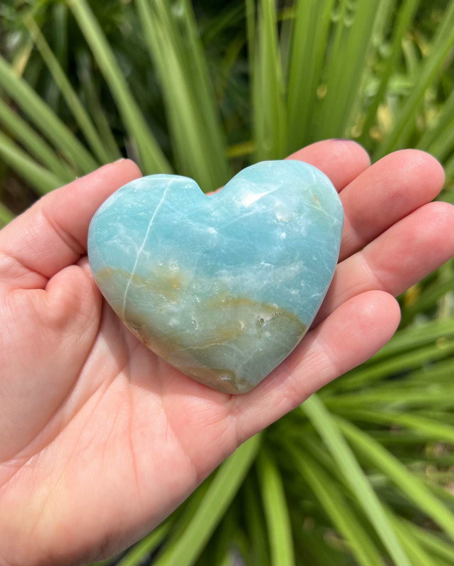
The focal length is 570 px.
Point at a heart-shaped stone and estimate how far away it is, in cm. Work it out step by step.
Position in the image: (220, 267)
Endpoints: (100, 287), (340, 242)
Size in pixels = sqrt((340 - 100)**2 + (287 - 242)**2) = 244 px
Real size ~ 7.5 cm
Distance = focal length * real size / size in pixels = 570 * 7.5 / 244 = 17.5 cm
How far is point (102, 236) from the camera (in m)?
0.18
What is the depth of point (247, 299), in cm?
17.3
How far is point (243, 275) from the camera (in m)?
0.17
